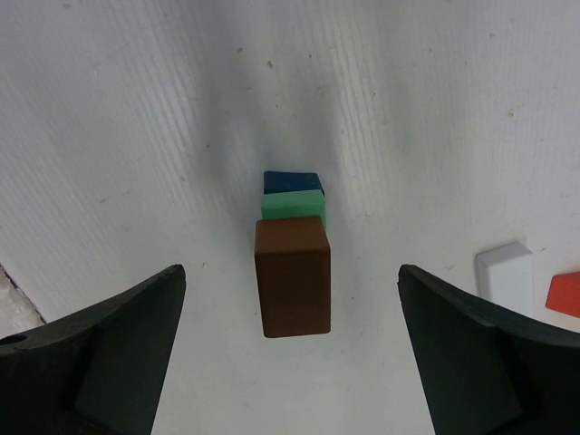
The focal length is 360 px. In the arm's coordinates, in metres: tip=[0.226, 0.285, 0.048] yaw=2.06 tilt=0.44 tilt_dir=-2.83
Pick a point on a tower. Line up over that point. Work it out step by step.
Tower: pixel (292, 272)
Going straight down, the gripper lands at: (293, 266)
Error right in the image ≈ -0.002 m
Error up in the image ≈ 0.003 m
Image right, in the arm's axes = (cos(yaw), sin(yaw)) = (cos(2.06), sin(2.06)) = (-0.470, 0.883)
Image up, in the arm's axes = (-sin(yaw), cos(yaw)) = (-0.883, -0.470)
Move = error right * image right + error up * image up = -0.002 * (-0.470, 0.883) + 0.003 * (-0.883, -0.470) = (-0.002, -0.003) m
Target = tip + move = (0.226, 0.285) + (-0.002, -0.003) = (0.224, 0.282) m
Length of the move = sqrt((-0.002)^2 + (-0.003)^2) = 0.004 m
Already lined up (within 0.02 m)? 0.004 < 0.02, so yes
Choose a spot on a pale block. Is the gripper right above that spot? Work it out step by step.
Pale block: pixel (503, 272)
Going straight down, the gripper lands at: (293, 266)
Error right in the image ≈ 0.138 m
Error up in the image ≈ -0.046 m
Image right, in the arm's axes = (cos(yaw), sin(yaw)) = (cos(2.06), sin(2.06)) = (-0.470, 0.883)
Image up, in the arm's axes = (-sin(yaw), cos(yaw)) = (-0.883, -0.470)
Move = error right * image right + error up * image up = 0.138 * (-0.470, 0.883) + (-0.046) * (-0.883, -0.470) = (-0.024, 0.143) m
Target = tip + move = (0.226, 0.285) + (-0.024, 0.143) = (0.202, 0.428) m
Length of the move = sqrt((-0.024)^2 + 0.143^2) = 0.145 m
Lined up (within 0.02 m)? 0.145 >= 0.02, so no
